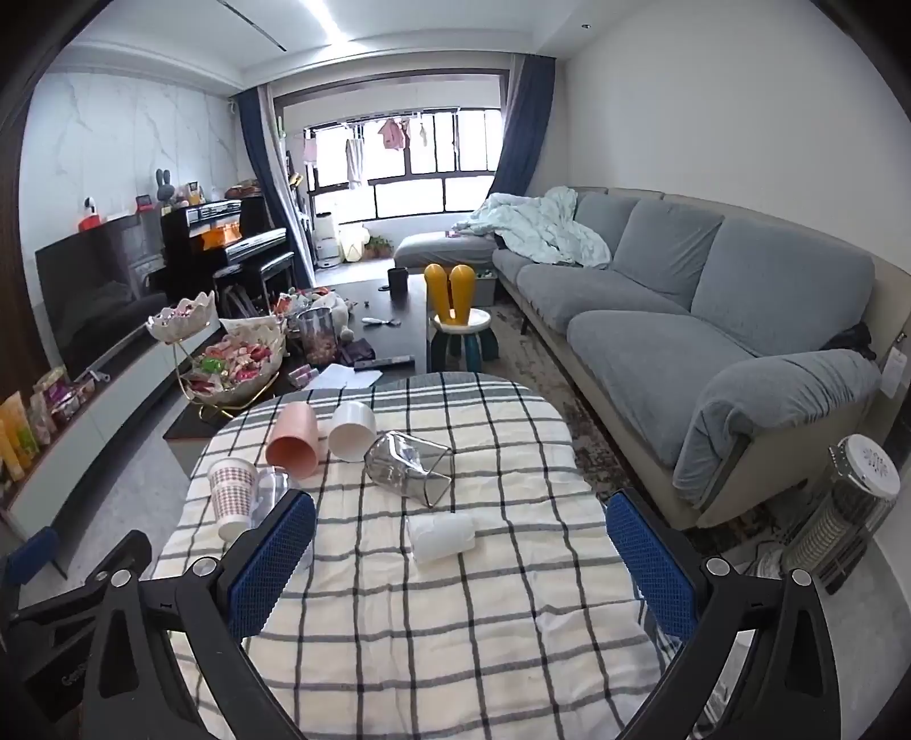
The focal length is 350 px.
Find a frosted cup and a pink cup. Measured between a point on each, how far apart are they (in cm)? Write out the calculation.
Frosted cup: at (352, 430), depth ≈ 43.9 cm
Pink cup: at (292, 448), depth ≈ 43.1 cm
Offset across the image ≈ 9.0 cm
Depth offset = 43.9 − 43.1 = 0.8 cm
Total distance = √(offset across the image² + depth offset²) = √(9.0² + 0.8²) = 9.0 cm
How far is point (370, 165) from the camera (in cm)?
384.6
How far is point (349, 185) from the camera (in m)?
3.77
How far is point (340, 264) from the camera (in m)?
4.35
